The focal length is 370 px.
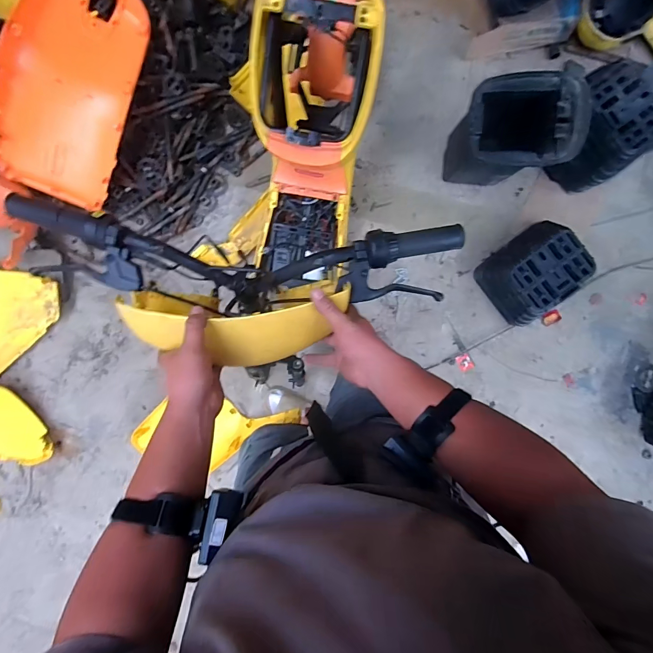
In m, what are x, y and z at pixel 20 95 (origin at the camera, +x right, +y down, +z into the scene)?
(-0.863, -0.651, 1.039)

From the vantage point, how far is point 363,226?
1325 mm

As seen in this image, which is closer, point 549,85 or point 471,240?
point 549,85

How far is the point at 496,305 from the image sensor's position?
4.365 ft

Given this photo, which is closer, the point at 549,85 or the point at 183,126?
the point at 549,85

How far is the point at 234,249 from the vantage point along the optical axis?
1336 mm

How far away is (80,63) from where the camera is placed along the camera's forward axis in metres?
1.074

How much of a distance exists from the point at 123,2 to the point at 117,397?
1264 mm

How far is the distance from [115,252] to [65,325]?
3.403ft

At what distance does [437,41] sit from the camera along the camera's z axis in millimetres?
1245

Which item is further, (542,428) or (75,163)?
(542,428)

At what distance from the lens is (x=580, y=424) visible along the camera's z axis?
1.385 m

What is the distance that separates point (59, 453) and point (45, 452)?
0.045m

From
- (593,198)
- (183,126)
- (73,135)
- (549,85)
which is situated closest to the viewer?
(549,85)

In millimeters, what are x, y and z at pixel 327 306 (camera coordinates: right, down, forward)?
(1, -26, 467)

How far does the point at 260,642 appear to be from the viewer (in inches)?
8.54

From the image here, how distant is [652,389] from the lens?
137.3 centimetres

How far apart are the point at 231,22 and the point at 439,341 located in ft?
4.310

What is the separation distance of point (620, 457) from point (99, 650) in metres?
1.708

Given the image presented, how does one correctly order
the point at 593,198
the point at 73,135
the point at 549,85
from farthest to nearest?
the point at 593,198, the point at 73,135, the point at 549,85

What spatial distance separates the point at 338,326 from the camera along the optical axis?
46.8cm

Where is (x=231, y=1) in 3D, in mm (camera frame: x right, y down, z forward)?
(-330, -1127, 1274)

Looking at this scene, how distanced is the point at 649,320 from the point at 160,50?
1.915 m
